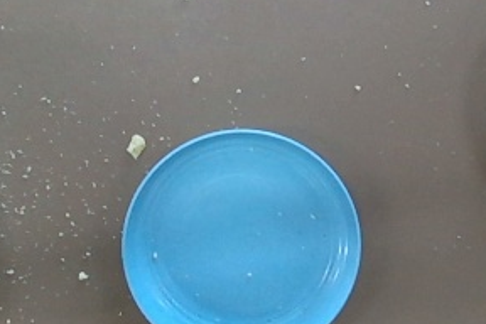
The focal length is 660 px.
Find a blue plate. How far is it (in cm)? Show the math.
Pixel: (242, 230)
Opposite edges: (122, 246), (360, 246)
Span in the image = 360 - 122 = 238 px
True span: about 19.7 cm
Depth = focal length * true span / span in the image = 660 * 19.7 / 238 = 54.6 cm
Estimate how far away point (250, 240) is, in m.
0.560
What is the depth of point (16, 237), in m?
0.557
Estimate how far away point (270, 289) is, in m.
0.565
